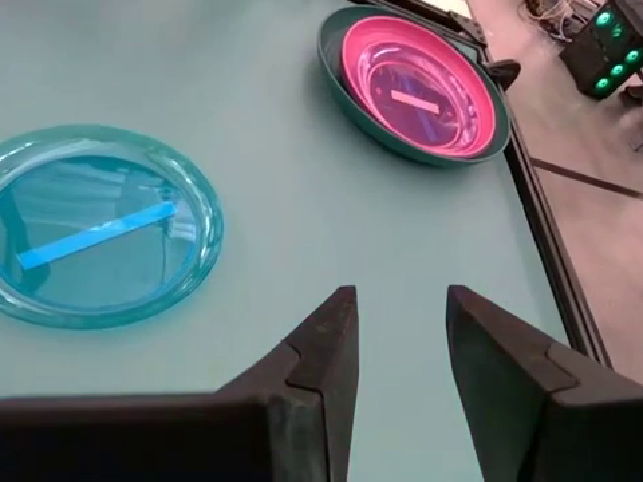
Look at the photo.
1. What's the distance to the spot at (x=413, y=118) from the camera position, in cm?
47.2 centimetres
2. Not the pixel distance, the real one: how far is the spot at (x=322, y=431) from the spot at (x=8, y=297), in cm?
26.7 centimetres
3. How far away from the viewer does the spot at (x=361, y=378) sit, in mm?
317 millimetres
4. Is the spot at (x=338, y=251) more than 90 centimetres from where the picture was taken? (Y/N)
N
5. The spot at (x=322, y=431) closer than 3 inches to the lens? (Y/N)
Y
